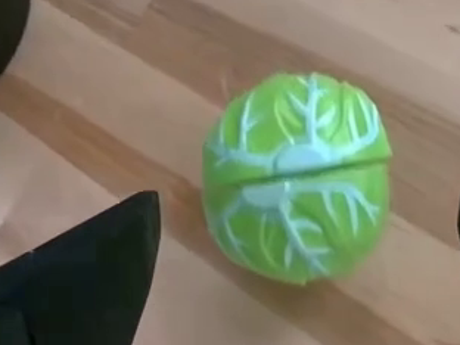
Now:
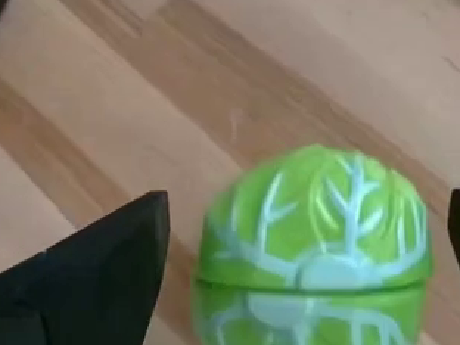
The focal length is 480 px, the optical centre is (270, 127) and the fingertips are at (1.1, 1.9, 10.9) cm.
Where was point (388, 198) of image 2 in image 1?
[339, 98]
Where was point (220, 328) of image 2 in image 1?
[227, 221]
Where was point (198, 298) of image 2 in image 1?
[207, 205]
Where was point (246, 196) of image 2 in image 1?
[228, 116]
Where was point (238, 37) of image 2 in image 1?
[218, 15]
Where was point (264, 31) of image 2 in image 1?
[236, 4]
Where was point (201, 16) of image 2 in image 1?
[185, 4]
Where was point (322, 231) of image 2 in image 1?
[288, 129]
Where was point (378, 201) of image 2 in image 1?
[330, 101]
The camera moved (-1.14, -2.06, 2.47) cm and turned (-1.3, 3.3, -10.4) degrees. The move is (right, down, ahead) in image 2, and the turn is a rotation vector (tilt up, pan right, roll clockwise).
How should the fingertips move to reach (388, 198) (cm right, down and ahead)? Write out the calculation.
In image 1: (339, 98)
Lens distortion: small
Without the rotation = (339, 98) rotated by (1.3, -3.3, 10.4) degrees = (316, 98)
Disparity in y = 98 - 198 = -100 px
Pixels from centre = 98 - 127 = -29 px
Depth = (focal length * move down - pixels from centre * move ahead) / disparity = (480 * (-2.06) - (-29) * 2.47) / (-100) = (-988.8 - (-71.63)) / (-100) = -917.17 / (-100) = 9.2 cm
Right of the camera = (x - centre x) * depth / focal length = (388 - 270) * 9.2 / 480 = 2.3 cm
Down from the camera = (y - centre y) * depth / focal length = (198 - 127) * 9.2 / 480 = 1.4 cm
From the fingertips = (right, down, depth) - fingertips = (2.3, 1.4, 9.2) - (1.1, 1.9, 10.9) = (1.2, -0.5, -1.7) cm
Between the fingers? maybe
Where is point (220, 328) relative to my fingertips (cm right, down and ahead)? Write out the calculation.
In image 1: (227, 221)
Lens distortion: small
Without the rotation = (227, 221) rotated by (1.3, -3.3, 10.4) degrees = (184, 199)
Disparity in y = 199 - 328 = -129 px
Pixels from centre = 199 - 127 = 72 px
Depth = (focal length * move down - pixels from centre * move ahead) / disparity = (480 * (-2.06) - 72 * 2.47) / (-129) = (-988.8 - 177.84) / (-129) = -1166.64 / (-129) = 9.0 cm
Right of the camera = (x - centre x) * depth / focal length = (220 - 270) * 9.0 / 480 = -0.9 cm
Down from the camera = (y - centre y) * depth / focal length = (328 - 127) * 9.0 / 480 = 3.8 cm
From the fingertips = (right, down, depth) - fingertips = (-0.9, 3.8, 9.0) - (1.1, 1.9, 10.9) = (-2.0, 1.9, -1.9) cm
Between the fingers? maybe
